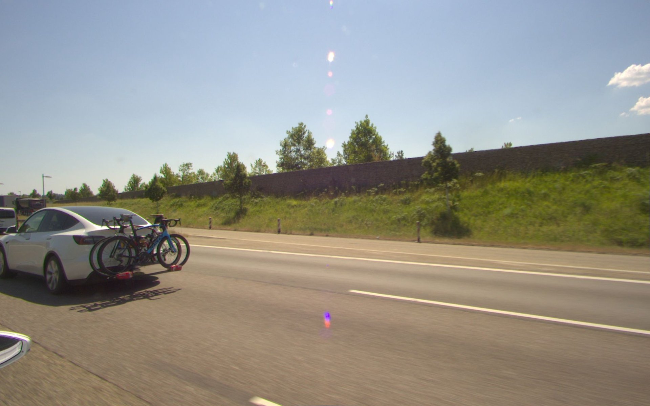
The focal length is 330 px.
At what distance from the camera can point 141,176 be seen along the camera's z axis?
74.0 m

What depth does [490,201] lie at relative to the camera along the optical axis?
2101cm

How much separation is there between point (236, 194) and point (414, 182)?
23872mm

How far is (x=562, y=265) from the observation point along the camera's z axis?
962cm

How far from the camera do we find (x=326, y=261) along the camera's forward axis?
1028cm

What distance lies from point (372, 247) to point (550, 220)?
35.7 feet

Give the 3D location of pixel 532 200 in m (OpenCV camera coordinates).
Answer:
(12.35, -0.52, 19.80)

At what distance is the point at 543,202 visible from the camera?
63.4ft

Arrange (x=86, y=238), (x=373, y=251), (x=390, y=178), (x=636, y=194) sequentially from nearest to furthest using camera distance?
1. (x=86, y=238)
2. (x=373, y=251)
3. (x=636, y=194)
4. (x=390, y=178)

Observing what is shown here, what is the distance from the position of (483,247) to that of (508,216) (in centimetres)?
597

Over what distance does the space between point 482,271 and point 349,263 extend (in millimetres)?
3534

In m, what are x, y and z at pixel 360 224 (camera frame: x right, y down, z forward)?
(2.57, 1.07, 24.57)

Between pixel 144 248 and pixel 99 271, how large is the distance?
2.41 feet

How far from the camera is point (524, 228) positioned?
1789cm

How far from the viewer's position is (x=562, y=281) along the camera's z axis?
719 cm

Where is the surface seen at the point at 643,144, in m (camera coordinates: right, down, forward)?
(18.12, -3.53, 18.93)

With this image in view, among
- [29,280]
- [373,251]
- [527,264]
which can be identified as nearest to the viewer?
[29,280]

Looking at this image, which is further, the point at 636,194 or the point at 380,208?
the point at 380,208

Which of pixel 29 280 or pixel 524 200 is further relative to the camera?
pixel 524 200

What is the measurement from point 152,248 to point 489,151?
77.6 feet

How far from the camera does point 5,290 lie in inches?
251

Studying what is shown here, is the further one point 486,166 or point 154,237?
point 486,166

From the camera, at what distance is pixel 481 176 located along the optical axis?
76.5ft
